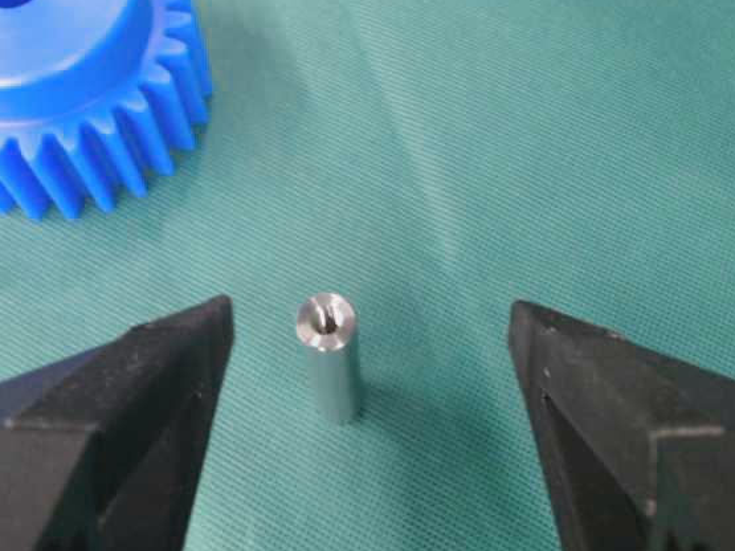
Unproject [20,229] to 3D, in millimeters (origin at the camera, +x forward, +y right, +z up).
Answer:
(228, -91, 12)

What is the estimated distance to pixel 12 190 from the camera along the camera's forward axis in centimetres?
21.5

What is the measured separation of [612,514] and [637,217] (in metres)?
0.124

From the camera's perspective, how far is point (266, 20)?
259 mm

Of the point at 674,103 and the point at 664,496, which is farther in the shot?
the point at 674,103

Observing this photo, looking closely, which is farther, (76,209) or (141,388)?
(76,209)

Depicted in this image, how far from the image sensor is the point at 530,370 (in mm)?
152

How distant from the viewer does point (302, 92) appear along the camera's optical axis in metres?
0.247

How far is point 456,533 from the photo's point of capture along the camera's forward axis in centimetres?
19.1

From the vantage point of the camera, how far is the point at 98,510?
9.8cm

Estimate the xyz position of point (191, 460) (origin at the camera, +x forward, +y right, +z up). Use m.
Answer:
(0.137, -0.028, -0.029)

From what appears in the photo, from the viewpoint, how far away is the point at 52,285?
22.0cm

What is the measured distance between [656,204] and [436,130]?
0.206 ft

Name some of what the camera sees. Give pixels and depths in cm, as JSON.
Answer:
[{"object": "gear", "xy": [78, 84], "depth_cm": 20.2}, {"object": "shaft", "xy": [330, 354], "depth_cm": 16.3}]

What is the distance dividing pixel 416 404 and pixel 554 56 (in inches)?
4.50

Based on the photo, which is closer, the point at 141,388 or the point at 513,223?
the point at 141,388

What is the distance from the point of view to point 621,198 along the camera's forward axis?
23.0 cm

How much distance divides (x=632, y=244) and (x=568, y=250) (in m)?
0.017
